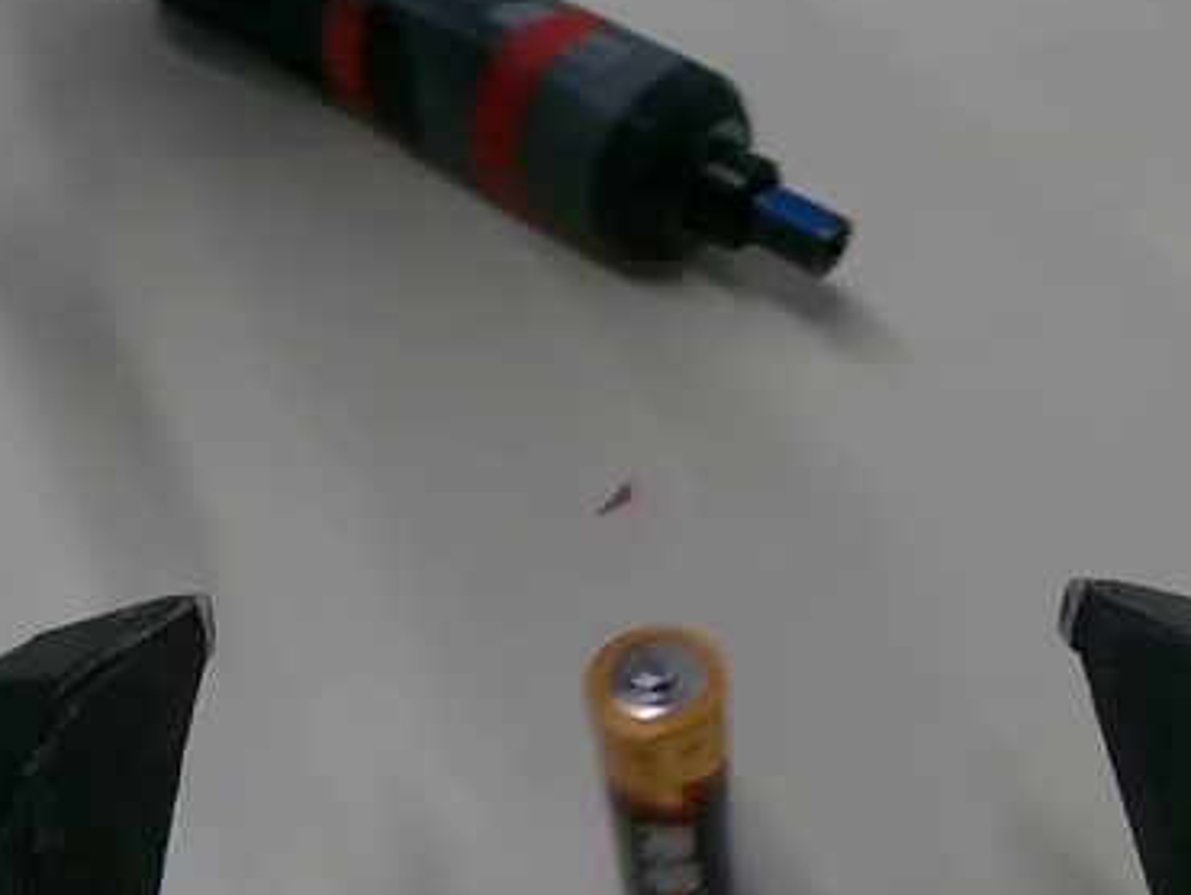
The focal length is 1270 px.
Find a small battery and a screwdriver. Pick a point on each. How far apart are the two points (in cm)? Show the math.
Small battery: pixel (664, 796), depth ≈ 12.4 cm
Screwdriver: pixel (445, 43), depth ≈ 22.0 cm
Gap across the image ≈ 11.3 cm
Depth gap = 22.0 - 12.4 = 9.6 cm
Straight-line distance = √(gap across the image² + depth gap²) = √(11.3² + 9.6²) = 14.8 cm
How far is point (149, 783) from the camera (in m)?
0.086
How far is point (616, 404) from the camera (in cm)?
20.7
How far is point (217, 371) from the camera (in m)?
0.217
